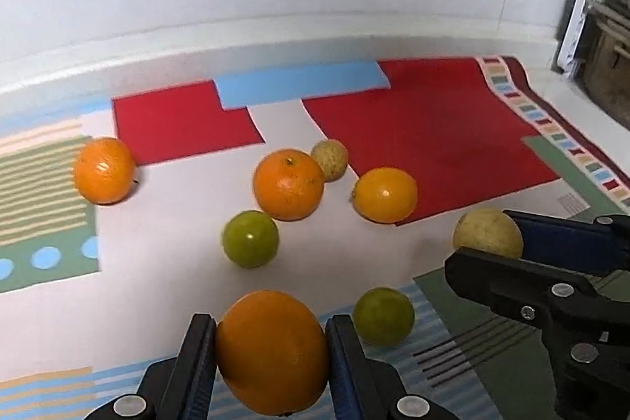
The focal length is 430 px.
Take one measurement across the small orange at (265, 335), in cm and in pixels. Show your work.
Physical size ≈ 3.4 cm
Edges: (253, 292), (289, 414)
Apparent size = √((289 - 253)² + (414 - 292)²) = 127 px
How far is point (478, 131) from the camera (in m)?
0.33
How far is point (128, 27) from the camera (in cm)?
31.1
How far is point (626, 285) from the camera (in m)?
0.21
